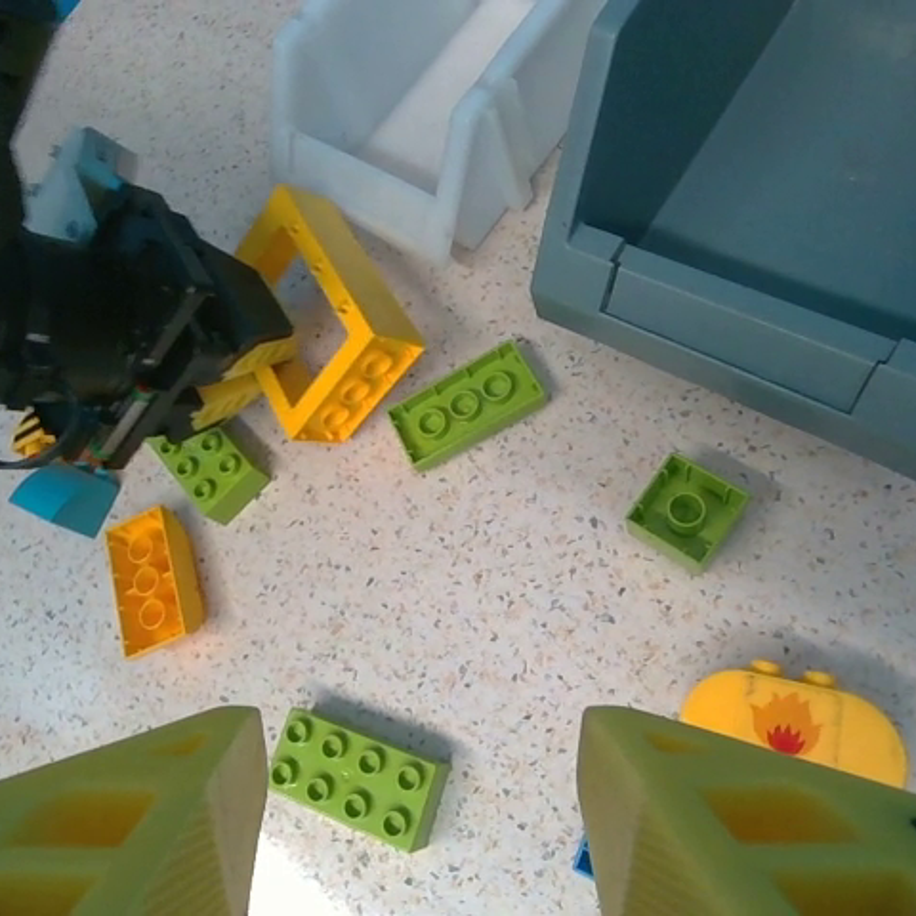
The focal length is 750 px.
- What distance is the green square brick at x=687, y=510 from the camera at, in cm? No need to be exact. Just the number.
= 27
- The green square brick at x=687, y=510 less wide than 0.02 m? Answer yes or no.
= No.
